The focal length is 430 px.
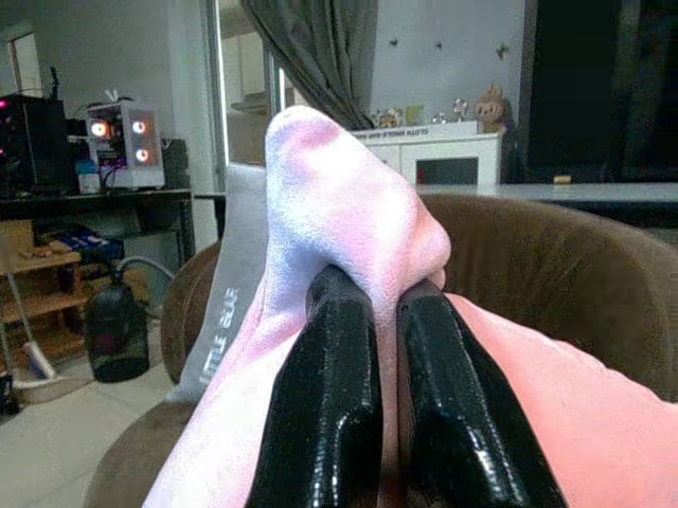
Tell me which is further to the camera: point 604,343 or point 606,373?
point 604,343

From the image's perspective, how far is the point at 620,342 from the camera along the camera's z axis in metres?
0.468

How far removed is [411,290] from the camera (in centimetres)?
9.0

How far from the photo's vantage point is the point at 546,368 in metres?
0.109

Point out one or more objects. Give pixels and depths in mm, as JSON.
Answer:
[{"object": "pink pillow", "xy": [329, 202], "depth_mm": 95}]

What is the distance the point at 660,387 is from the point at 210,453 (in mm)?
469

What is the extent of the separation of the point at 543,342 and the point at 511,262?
594mm

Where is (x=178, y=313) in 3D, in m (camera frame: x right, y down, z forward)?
(-0.288, 0.110, 0.758)

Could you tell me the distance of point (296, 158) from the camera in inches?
3.87

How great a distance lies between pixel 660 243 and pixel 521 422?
25.05 inches

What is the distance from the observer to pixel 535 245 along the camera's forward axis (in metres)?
0.660

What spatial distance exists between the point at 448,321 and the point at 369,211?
3.3cm

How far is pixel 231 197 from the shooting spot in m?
0.733

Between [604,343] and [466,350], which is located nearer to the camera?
[466,350]

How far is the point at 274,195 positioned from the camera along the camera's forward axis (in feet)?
0.327

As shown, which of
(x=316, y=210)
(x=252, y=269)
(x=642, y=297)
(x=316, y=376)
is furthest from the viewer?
(x=252, y=269)

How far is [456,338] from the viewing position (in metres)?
0.070

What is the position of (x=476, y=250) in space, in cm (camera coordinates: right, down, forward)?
(23.2, -0.4, 72.3)
